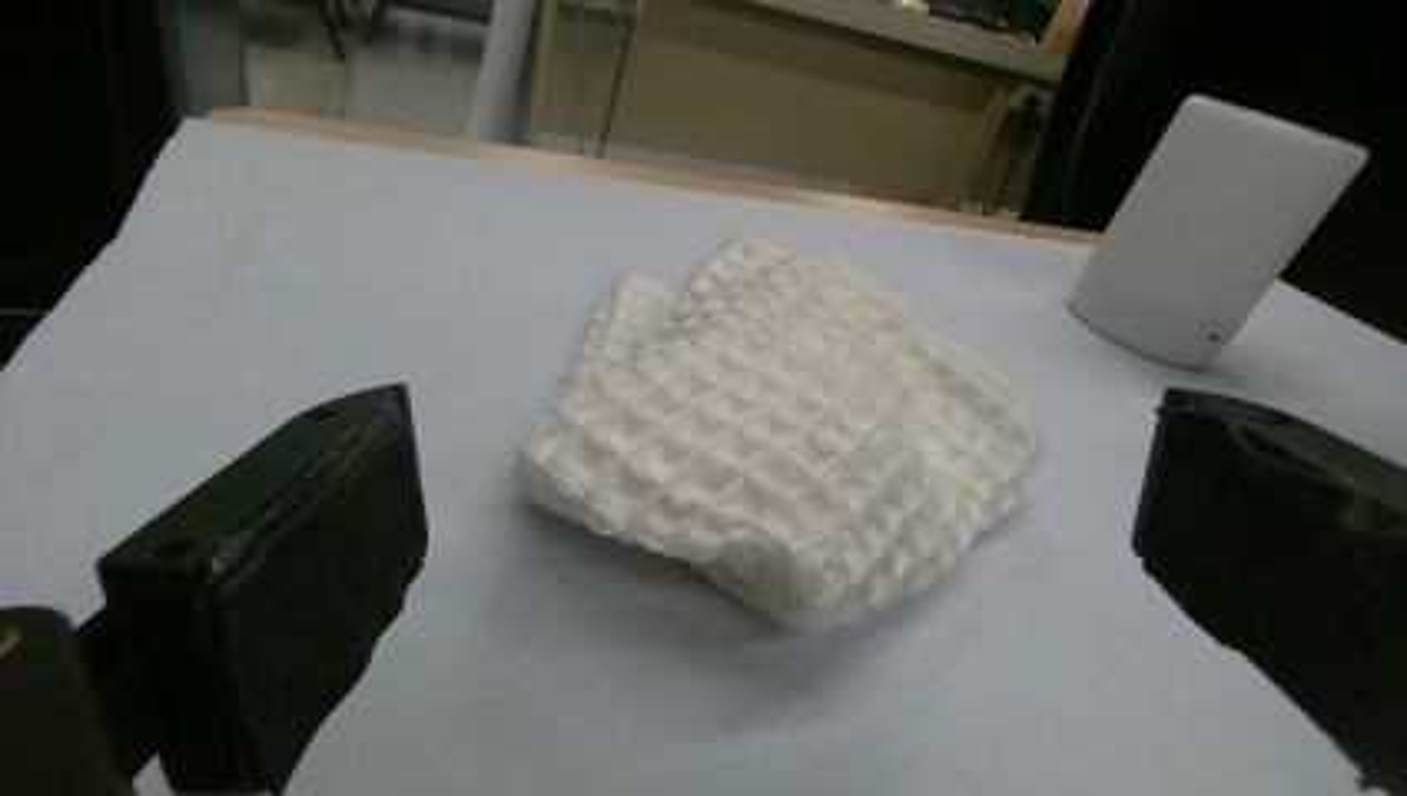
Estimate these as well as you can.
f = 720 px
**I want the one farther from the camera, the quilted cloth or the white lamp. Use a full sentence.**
Comparing the white lamp and the quilted cloth, the more distant object is the white lamp.

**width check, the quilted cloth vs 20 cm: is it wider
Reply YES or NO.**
NO

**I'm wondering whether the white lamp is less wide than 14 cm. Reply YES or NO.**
YES

